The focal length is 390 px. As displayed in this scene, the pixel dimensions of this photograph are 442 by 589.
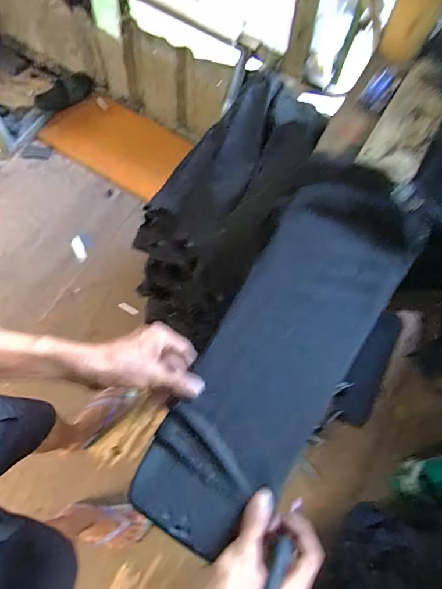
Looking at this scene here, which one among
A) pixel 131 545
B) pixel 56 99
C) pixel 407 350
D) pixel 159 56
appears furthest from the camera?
pixel 56 99

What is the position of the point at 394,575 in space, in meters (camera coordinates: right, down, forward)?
(0.419, 0.683, 0.950)

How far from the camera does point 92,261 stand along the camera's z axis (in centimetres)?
155.3

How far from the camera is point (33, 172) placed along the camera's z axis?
1715 mm

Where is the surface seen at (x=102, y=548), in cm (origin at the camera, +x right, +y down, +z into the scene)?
(-32.9, 70.2, 108.4)

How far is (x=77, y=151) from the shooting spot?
1.829 metres

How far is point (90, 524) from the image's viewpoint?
1101 millimetres

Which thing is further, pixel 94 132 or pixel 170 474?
pixel 94 132

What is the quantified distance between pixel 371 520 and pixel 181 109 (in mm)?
1662

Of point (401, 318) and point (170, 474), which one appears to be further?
point (401, 318)

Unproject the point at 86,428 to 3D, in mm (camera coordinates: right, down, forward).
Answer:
(-400, 401, 1168)

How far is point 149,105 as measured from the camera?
173.6 centimetres

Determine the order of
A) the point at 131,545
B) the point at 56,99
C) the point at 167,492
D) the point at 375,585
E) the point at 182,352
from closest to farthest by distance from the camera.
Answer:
the point at 167,492 → the point at 182,352 → the point at 375,585 → the point at 131,545 → the point at 56,99

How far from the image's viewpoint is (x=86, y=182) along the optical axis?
169.1 cm

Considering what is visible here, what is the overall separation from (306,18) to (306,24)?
0.052 ft

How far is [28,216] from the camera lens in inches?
65.94

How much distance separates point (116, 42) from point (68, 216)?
2.464 feet

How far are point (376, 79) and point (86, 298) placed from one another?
3.858 ft

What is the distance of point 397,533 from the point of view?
103.9 cm

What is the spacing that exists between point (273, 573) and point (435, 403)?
1198mm

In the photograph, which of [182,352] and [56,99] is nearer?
[182,352]

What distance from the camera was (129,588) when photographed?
1.058 meters

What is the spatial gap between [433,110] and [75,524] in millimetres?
1318
